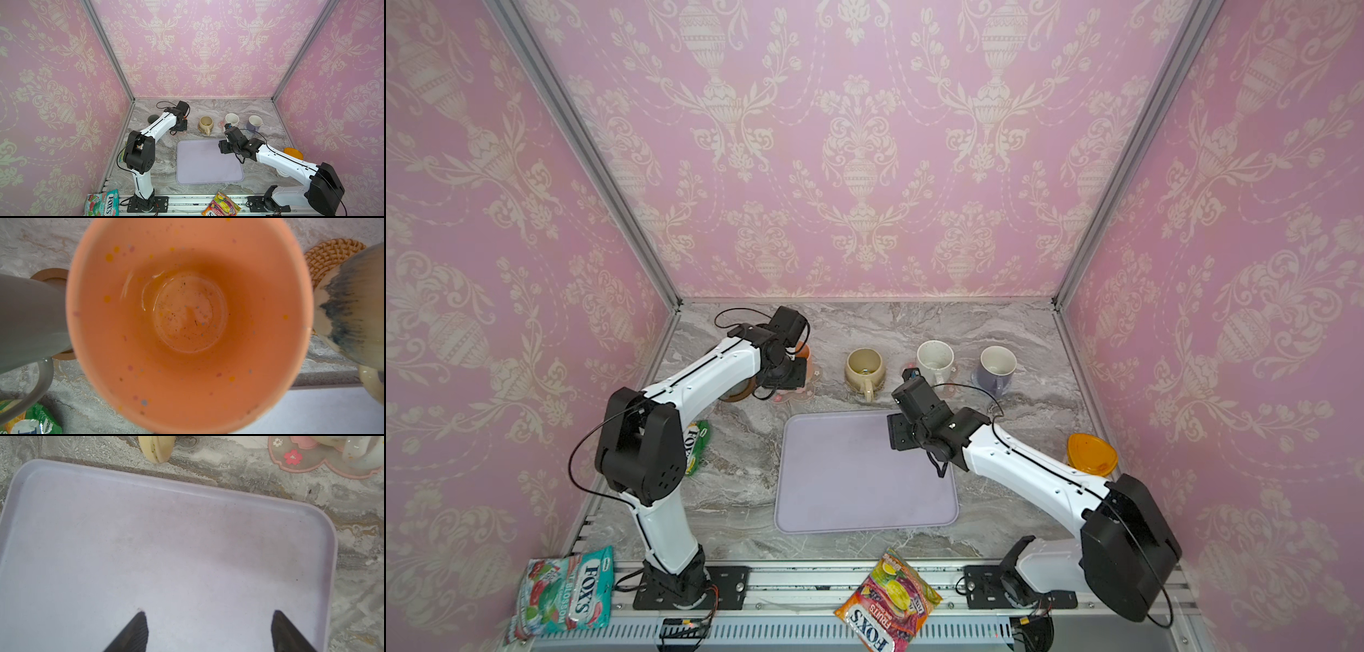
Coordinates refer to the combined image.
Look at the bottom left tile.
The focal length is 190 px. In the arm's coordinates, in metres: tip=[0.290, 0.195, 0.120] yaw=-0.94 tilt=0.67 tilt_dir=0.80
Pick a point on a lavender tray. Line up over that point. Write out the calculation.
Lavender tray: pixel (141, 539)
Spot straight below the gripper: (220, 588)
Gap right in the picture ≈ -0.090 m
Gap up in the picture ≈ 0.047 m
Picture right, in the arm's axes = (cos(yaw), sin(yaw)) = (cos(-0.94), sin(-0.94)) = (0.590, -0.808)
Picture up, in the arm's axes = (-sin(yaw), cos(yaw)) = (0.808, 0.590)
Move = gap right × picture right + gap up × picture up = -0.090 × (0.590, -0.808) + 0.047 × (0.808, 0.590) = (-0.015, 0.100) m
Goal = tip + move = (0.290, 0.195) + (-0.015, 0.100) = (0.275, 0.295) m
Length of the move = √((-0.015)² + 0.100²) = 0.101 m
Already lined up (within 0.02 m)? 0.101 ≥ 0.02, so no
